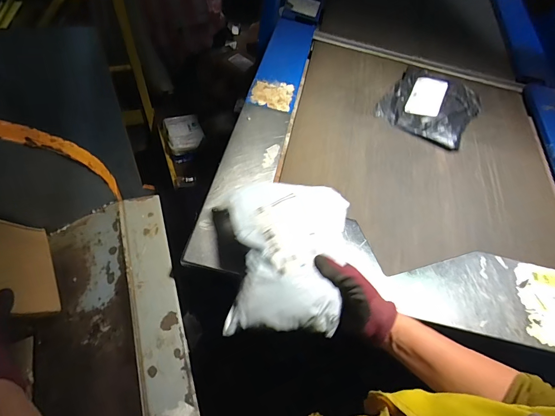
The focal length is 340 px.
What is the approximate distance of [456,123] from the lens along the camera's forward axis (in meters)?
0.831

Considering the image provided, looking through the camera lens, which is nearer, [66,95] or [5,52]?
[5,52]

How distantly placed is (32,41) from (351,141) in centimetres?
120.3

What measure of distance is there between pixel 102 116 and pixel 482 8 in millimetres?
1481

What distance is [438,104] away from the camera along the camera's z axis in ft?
2.806

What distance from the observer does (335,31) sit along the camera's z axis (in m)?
1.440

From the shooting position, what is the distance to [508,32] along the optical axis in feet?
3.414

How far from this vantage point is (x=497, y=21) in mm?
1088

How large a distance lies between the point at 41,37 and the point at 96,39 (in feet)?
0.684

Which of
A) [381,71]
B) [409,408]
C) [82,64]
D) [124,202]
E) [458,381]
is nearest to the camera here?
[409,408]

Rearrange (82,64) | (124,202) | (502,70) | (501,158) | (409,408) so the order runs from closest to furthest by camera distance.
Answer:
(409,408) < (124,202) < (501,158) < (502,70) < (82,64)

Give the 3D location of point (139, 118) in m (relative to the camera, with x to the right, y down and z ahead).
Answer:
(-0.698, -0.451, 1.723)

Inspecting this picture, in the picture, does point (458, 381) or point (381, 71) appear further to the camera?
point (381, 71)

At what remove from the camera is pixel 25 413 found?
38.5 centimetres

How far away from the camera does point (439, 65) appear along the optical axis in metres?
1.021

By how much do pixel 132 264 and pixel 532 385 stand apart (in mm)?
560

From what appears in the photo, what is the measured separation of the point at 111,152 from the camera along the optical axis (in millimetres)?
1445

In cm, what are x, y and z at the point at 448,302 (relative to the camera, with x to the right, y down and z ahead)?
(27.3, 15.0, 54.4)

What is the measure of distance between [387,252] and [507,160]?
403 millimetres

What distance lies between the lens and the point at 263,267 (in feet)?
1.439

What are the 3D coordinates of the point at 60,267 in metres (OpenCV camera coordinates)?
(-0.372, 0.102, 0.585)

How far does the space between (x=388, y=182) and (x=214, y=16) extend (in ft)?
5.209

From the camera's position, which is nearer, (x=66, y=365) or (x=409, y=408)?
(x=409, y=408)
